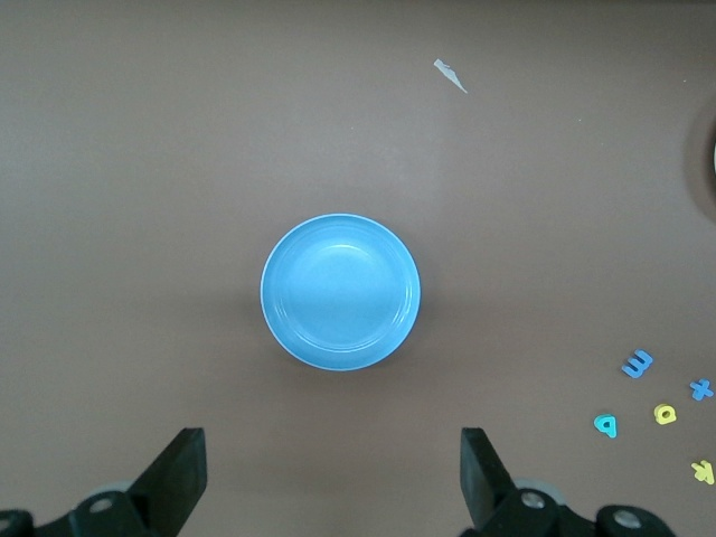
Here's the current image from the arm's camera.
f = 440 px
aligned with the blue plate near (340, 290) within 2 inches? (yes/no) Yes.
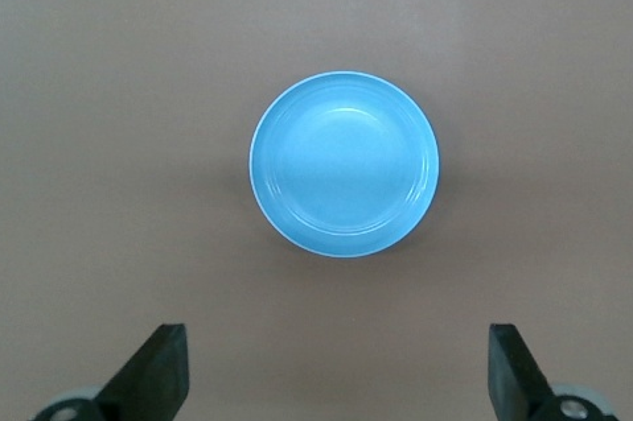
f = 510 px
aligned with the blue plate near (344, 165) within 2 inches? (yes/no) Yes.
